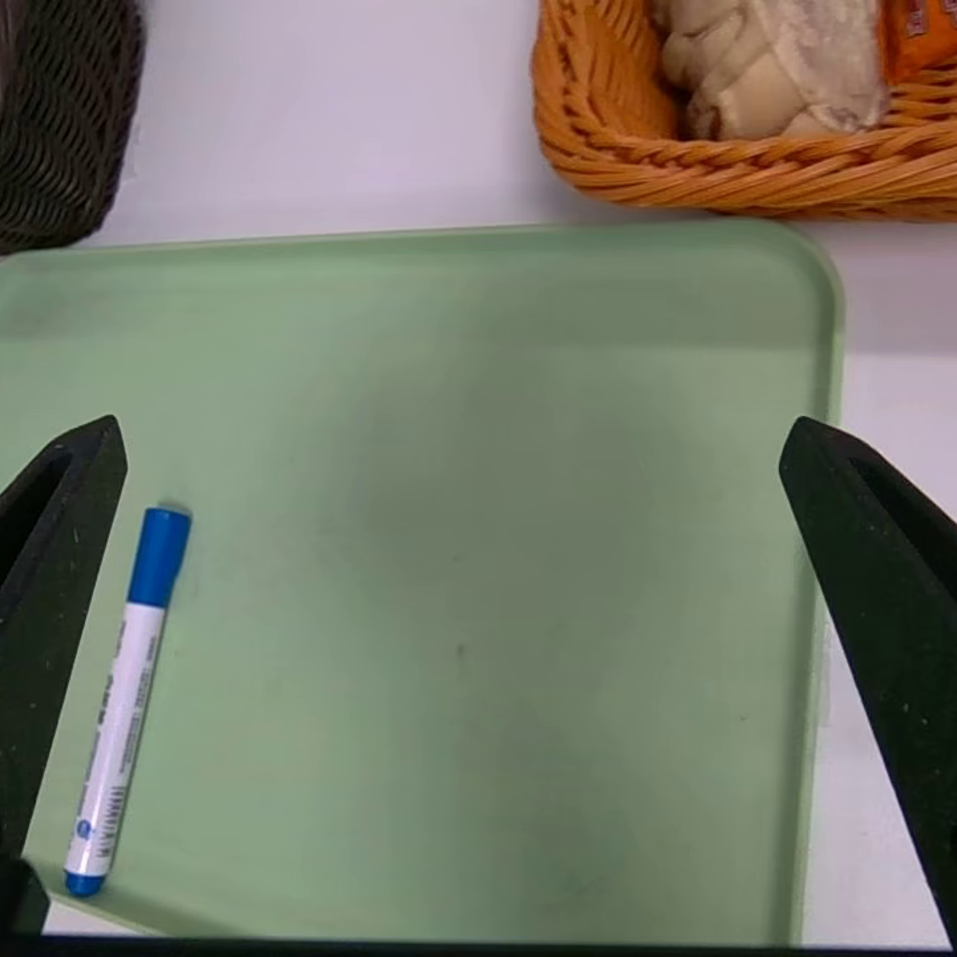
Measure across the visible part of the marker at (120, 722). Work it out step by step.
Actual span ≈ 14.6 cm
Edges: (81, 895), (169, 509)
Span in the image = √((169 - 81)² + (895 - 509)²) = 396 px
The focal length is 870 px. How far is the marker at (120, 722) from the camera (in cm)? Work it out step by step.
Distance = focal length · actual span / span in the image = 870 · 14.6 / 396 = 32.1 cm
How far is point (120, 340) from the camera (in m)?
0.397
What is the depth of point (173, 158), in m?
0.418
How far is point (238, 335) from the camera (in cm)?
37.4
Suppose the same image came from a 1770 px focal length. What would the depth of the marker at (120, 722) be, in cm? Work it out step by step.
Distance = focal length · actual span / span in the image = 1770 · 14.6 / 396 = 65.3 cm
